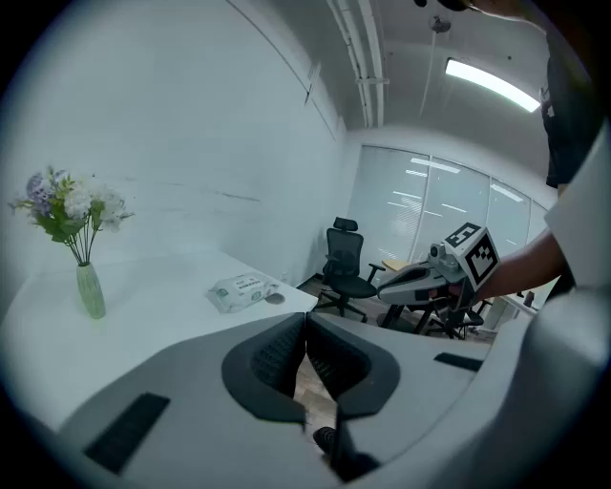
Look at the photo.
Pixel 340,301 has a depth from the camera of one hundred seventy-seven centimetres.
The distance from the camera to the pack at 241,290 is forty centimetres.
The scene depth at pixel 431,287 is sixteen centimetres.
Of pixel 333,142 and pixel 282,213, the one with the larger depth is pixel 333,142.
Of pixel 381,310 and pixel 246,155, the more distant from the viewpoint is pixel 381,310.
The distance separating pixel 431,287 and the pack at 241,290 is roughly forty-five centimetres.
In camera coordinates, pixel 332,294 has a depth of two hundred seventeen centimetres.
Pixel 246,155 and pixel 282,213 sit about sixty centimetres from each other.
